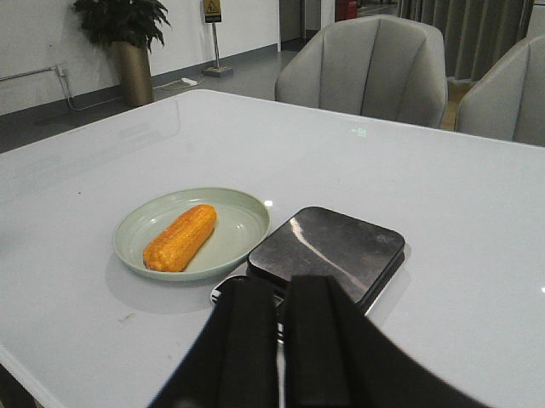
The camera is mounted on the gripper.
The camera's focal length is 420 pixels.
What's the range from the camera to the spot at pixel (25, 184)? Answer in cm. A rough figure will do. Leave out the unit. 72
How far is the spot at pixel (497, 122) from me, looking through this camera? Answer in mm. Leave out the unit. 1015
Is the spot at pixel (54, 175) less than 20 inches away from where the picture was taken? no
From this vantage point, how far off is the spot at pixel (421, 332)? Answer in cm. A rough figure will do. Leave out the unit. 41
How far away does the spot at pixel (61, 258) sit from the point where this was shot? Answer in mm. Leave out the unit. 533
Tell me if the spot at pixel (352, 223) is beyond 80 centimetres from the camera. no
